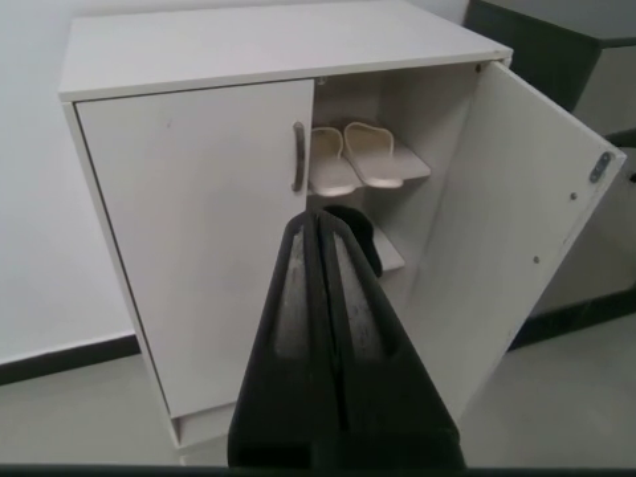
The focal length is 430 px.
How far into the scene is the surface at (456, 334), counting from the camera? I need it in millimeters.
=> 732 millimeters
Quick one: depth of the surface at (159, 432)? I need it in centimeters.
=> 86.2 centimeters
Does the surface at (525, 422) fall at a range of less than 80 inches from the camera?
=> yep
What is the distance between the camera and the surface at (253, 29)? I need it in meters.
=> 0.518 meters
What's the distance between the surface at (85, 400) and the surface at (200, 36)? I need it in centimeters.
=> 78.7 centimeters
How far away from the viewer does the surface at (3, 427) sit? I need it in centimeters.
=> 82.9 centimeters
